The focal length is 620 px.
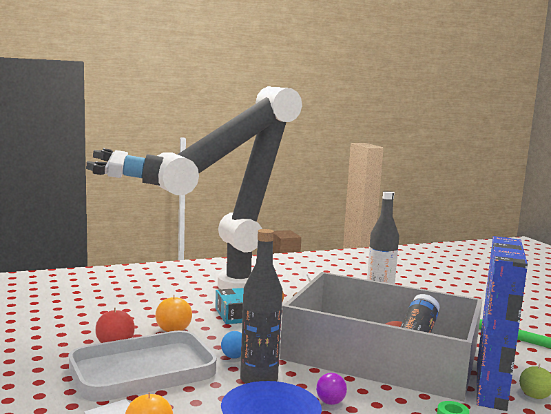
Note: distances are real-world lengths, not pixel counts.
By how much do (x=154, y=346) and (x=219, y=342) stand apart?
0.143 metres

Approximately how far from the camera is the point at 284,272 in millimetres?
1888

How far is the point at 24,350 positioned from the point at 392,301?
2.698 feet

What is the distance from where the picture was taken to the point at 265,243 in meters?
1.164

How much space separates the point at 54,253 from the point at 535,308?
1663mm

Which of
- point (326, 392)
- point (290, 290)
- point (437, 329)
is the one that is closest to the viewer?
point (326, 392)

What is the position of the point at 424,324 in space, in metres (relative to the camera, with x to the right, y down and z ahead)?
(0.301, 0.237, 1.251)

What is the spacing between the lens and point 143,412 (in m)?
0.977

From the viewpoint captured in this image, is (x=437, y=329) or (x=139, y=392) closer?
(x=139, y=392)

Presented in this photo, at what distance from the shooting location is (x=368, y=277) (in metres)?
1.668

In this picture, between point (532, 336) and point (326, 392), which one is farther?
point (532, 336)

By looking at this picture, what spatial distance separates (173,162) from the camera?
1.437 meters

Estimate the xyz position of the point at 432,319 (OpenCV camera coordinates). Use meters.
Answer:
(0.323, 0.231, 1.272)

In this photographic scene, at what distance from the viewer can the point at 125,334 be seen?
131.2 centimetres

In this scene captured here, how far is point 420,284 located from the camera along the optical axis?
72.48 inches

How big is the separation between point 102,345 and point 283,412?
41.8 centimetres

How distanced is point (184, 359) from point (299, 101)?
2.459ft

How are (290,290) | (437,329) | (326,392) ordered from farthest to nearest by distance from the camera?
(290,290), (437,329), (326,392)

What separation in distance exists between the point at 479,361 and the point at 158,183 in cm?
81.2

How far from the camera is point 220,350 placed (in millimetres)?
1345

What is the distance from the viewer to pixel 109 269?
1842mm

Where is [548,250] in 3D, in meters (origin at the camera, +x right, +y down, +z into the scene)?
(1.010, 0.159, 2.294)

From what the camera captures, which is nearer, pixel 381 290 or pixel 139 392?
pixel 139 392
